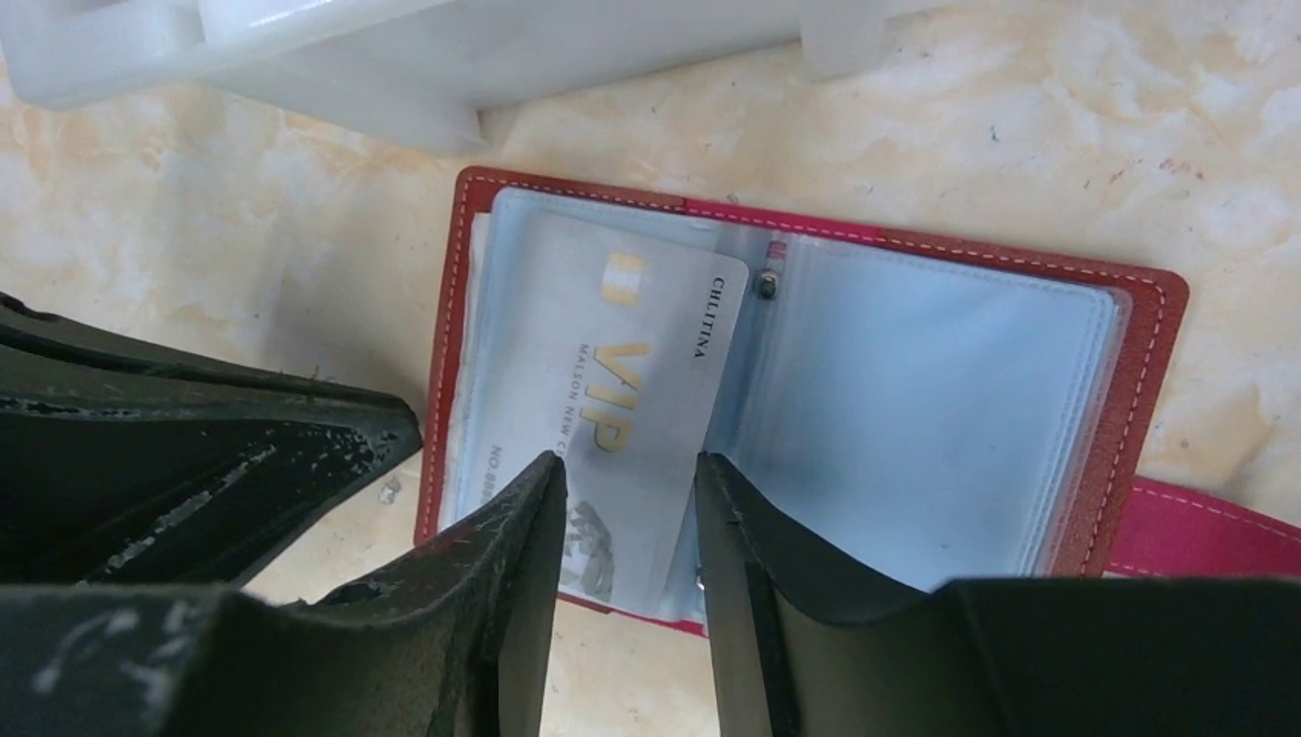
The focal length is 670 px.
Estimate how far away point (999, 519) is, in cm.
13.7
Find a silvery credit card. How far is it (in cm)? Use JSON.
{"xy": [599, 387], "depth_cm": 15.3}
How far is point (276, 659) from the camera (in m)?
0.038
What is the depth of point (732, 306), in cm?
14.3
